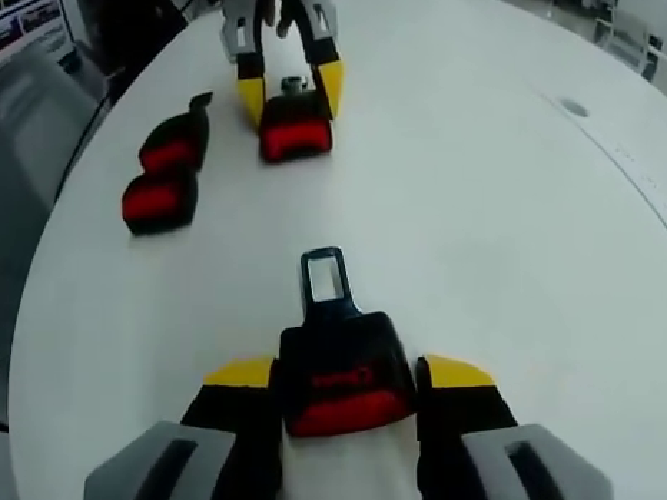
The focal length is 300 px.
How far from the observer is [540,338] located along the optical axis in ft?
0.424

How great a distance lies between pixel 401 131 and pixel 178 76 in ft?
1.265

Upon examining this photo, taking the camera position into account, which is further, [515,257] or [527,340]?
[515,257]

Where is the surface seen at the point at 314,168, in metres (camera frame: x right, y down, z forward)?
(-0.014, -0.059, 0.214)

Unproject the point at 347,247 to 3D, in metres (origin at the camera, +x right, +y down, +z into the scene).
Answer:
(0.008, -0.002, 0.172)

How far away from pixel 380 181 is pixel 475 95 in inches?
7.42

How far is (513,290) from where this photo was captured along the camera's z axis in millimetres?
147

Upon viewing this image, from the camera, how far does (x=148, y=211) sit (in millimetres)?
173

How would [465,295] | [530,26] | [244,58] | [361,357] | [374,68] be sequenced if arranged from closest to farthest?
[361,357]
[465,295]
[244,58]
[374,68]
[530,26]

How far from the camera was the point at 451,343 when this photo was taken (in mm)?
135

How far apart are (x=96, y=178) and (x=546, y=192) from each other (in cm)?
41.8

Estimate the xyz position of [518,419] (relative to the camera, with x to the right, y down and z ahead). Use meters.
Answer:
(0.087, 0.082, 0.108)

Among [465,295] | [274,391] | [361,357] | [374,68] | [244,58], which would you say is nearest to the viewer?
[274,391]

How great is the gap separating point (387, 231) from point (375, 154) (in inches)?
2.93

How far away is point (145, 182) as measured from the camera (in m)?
0.172

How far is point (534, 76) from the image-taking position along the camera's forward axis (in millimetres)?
306

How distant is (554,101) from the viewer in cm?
26.6

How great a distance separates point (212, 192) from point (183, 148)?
0.042m

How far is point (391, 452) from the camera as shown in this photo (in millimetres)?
107

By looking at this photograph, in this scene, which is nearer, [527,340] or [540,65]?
[527,340]

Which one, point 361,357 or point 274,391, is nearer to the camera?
point 274,391

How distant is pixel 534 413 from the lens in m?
0.107

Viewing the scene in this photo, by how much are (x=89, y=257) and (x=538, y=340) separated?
30.5cm
